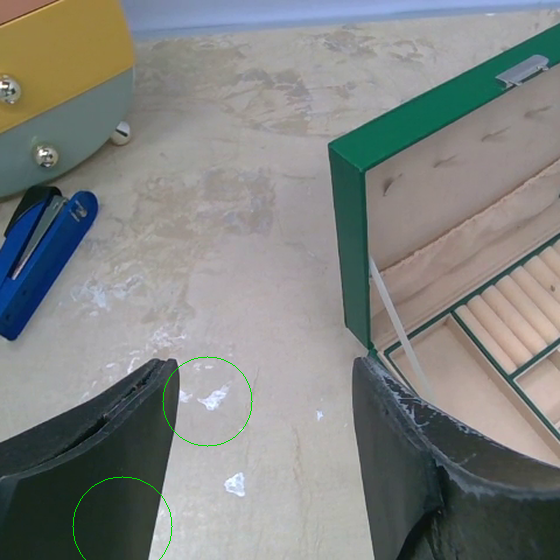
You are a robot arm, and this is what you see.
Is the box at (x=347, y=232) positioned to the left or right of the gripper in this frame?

right

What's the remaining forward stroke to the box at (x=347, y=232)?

13.9 centimetres

